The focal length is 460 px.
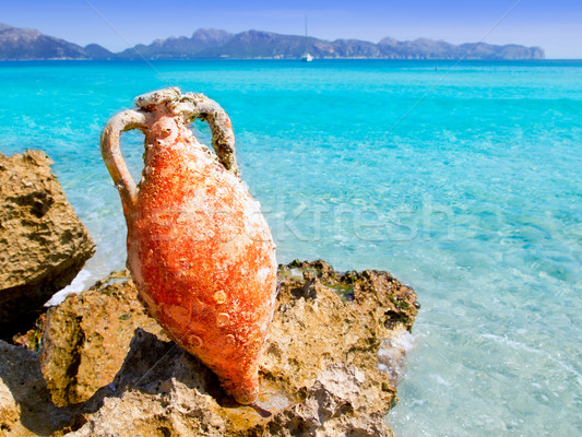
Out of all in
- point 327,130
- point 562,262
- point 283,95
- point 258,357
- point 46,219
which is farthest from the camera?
point 283,95

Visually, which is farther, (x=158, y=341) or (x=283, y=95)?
(x=283, y=95)

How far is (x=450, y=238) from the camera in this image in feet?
22.8

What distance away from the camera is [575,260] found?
6089 mm

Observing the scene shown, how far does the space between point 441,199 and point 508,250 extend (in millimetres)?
2544

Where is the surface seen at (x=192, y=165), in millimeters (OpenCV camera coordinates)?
(-502, -271, 2361)

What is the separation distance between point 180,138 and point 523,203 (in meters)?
7.70

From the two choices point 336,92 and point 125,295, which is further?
point 336,92

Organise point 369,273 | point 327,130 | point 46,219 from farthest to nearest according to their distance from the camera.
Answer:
1. point 327,130
2. point 369,273
3. point 46,219

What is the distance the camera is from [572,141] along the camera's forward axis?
46.2 feet

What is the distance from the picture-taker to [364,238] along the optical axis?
7056mm

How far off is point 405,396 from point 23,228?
330 cm

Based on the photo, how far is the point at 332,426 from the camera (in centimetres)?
215

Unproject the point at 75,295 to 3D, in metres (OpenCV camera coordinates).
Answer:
(-1.71, 0.61, 3.69)

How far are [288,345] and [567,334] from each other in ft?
10.9

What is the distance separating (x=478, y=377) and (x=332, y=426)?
8.00 ft

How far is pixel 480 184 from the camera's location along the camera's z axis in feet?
31.9

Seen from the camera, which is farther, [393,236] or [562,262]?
[393,236]

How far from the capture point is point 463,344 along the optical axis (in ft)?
14.7

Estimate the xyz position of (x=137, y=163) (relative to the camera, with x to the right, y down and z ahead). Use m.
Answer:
(-3.83, -1.37, 11.52)

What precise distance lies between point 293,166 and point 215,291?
29.3 feet

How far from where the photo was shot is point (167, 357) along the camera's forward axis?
265cm

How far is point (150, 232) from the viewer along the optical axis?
231 cm
